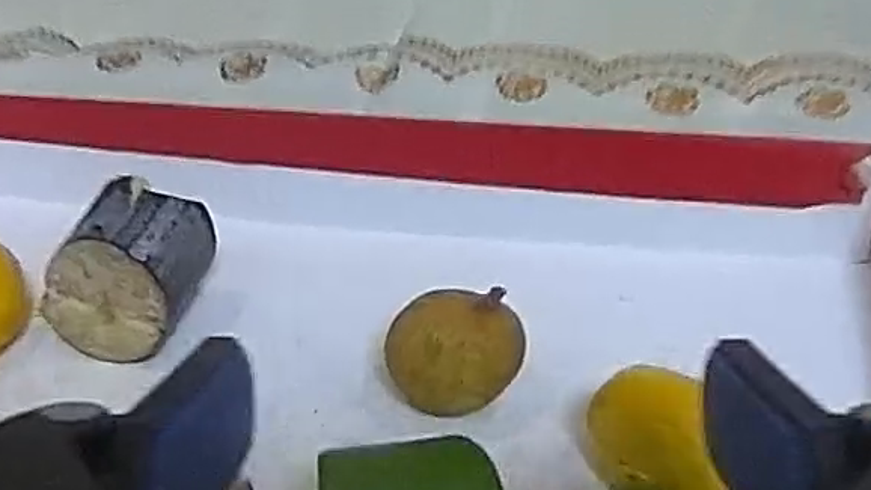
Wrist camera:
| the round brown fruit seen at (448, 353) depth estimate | 10 inches |
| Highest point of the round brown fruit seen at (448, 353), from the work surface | 1 inch |
